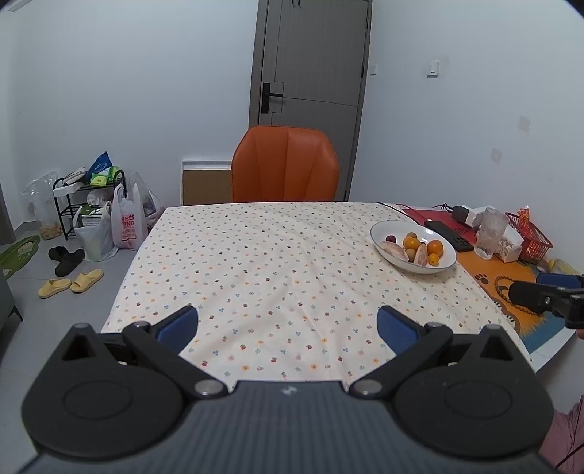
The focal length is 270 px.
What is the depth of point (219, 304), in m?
0.41
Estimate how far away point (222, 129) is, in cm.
188.4
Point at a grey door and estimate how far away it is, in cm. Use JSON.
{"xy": [312, 84], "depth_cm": 181.9}
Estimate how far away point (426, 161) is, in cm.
132.4
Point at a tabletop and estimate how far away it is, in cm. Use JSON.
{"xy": [256, 277], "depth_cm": 47.9}
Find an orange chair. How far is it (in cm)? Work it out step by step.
Position in the image: (285, 165)
Opposite edges: (231, 164), (338, 162)
Size in the image = sqrt((338 - 231)**2 + (164 - 162)**2) = 107 px
Physical size ~ 47.4 cm
Depth = focal length * physical size / size in the image = 270 * 47.4 / 107 = 119.6 cm
